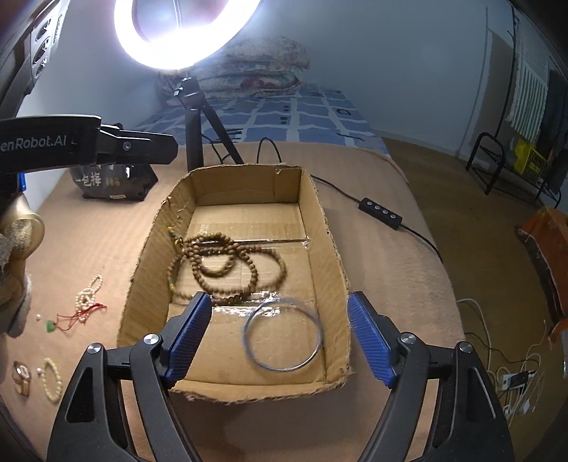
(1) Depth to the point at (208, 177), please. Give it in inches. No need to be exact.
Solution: 11 in.
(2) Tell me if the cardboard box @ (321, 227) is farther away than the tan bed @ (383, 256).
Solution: No.
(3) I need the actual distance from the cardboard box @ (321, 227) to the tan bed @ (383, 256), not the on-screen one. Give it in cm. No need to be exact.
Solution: 11 cm.
